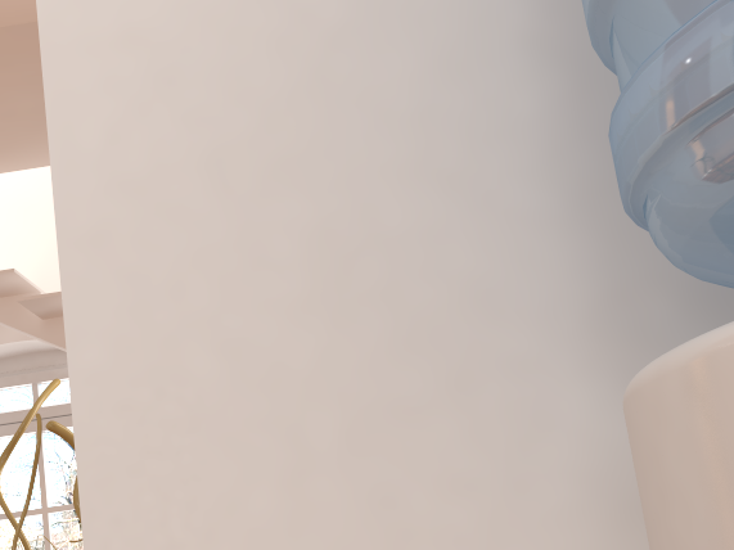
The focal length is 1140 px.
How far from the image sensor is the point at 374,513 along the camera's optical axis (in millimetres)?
774

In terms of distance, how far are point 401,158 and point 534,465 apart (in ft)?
0.79

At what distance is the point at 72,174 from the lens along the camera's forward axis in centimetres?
85

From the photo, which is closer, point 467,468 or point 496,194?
point 467,468

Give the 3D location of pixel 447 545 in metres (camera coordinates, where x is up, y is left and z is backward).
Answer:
(-0.18, -0.06, -0.77)

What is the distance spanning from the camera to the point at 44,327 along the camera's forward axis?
22.3 feet

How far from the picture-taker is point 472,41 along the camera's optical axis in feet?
2.83

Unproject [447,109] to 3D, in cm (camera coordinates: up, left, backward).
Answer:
(12, -6, -85)

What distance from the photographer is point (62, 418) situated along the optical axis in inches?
301

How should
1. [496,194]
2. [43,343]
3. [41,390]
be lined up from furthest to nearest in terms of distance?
[41,390] > [43,343] > [496,194]

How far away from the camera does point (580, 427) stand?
78 cm

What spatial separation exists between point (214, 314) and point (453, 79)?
25cm

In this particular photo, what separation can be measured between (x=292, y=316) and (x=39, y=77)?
4970mm

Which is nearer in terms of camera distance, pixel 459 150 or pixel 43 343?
pixel 459 150

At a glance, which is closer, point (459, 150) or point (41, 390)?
point (459, 150)

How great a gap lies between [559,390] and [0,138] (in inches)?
224

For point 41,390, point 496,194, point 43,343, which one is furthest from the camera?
point 41,390

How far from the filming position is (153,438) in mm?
795

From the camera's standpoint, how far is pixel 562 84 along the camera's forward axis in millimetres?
851

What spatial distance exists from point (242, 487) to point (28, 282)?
6.16 metres

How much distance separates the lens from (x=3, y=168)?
6408mm

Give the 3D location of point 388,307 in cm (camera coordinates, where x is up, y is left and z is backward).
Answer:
(-2, -2, -81)

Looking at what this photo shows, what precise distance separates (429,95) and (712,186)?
1.23 ft
